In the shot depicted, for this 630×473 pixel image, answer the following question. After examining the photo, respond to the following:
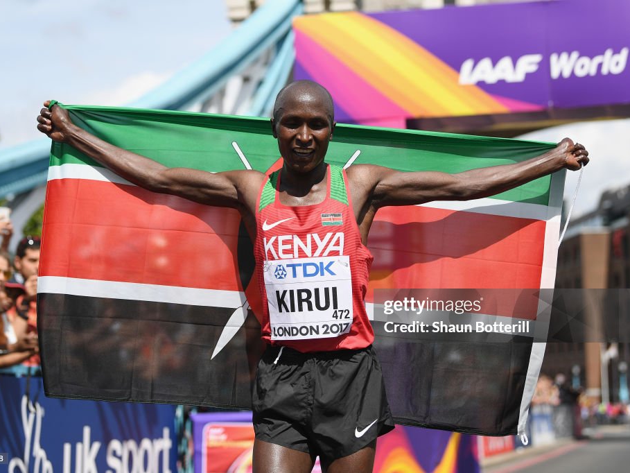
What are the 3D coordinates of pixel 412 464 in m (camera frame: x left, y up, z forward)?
(-0.83, -1.94, 16.44)

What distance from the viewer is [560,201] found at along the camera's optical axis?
11383 mm

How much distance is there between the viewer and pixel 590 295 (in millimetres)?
12205

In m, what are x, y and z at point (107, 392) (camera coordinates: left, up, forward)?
(1.11, -0.84, 10.35)

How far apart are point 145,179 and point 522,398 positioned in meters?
2.86

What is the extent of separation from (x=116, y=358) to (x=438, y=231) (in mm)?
2111

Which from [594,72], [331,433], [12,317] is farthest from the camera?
[594,72]

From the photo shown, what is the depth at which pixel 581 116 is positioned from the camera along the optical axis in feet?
67.9

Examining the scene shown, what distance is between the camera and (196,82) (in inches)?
980

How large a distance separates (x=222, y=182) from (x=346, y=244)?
36.3 inches

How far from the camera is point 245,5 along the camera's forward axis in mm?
29151

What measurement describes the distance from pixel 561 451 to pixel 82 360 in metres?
36.2

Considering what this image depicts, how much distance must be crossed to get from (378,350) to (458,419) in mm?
612

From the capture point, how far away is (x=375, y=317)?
1099 cm

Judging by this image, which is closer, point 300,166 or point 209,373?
point 300,166

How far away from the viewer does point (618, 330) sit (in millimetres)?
12097

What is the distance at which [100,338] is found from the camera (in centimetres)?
1039

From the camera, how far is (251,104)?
86.7 ft

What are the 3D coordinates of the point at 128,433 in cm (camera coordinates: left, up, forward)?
(146, -155, 1516)

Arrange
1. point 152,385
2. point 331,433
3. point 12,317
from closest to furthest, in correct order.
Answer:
point 331,433, point 152,385, point 12,317

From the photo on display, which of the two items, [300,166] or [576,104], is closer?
[300,166]

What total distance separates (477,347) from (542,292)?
58 centimetres

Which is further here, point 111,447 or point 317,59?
point 317,59
